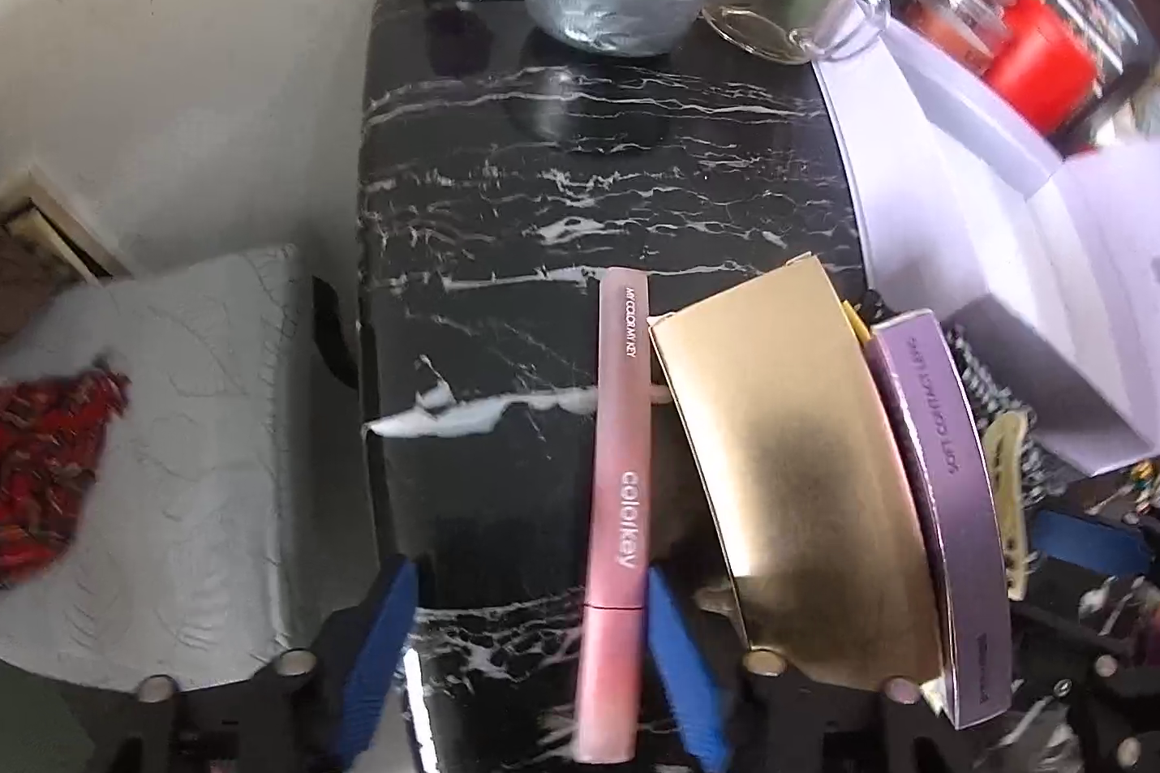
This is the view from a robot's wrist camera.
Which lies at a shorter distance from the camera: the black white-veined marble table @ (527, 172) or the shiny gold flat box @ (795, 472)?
shiny gold flat box
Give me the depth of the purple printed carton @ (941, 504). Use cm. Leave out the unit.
7.0
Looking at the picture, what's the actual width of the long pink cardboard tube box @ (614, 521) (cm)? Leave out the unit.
1.5
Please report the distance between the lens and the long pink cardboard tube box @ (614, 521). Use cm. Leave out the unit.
12.1
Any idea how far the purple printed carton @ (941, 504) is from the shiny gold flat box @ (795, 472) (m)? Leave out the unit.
0.033
